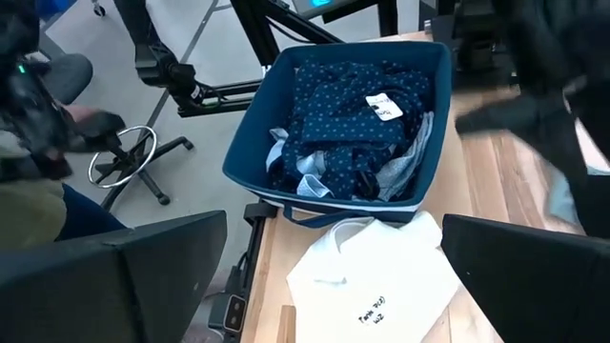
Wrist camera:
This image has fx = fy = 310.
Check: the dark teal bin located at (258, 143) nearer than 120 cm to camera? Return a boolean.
true
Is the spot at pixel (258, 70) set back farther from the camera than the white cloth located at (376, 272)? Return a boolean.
true
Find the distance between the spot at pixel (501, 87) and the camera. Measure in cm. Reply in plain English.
The z-distance from the camera to the spot at pixel (501, 87) is 53.9 cm.
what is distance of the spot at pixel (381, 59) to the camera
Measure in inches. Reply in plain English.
Measured from the camera, the spot at pixel (381, 59) is 19.7 in away.
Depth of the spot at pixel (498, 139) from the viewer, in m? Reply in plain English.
In this image, the depth of the spot at pixel (498, 139) is roughly 0.488 m.
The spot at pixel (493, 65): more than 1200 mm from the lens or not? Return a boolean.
false
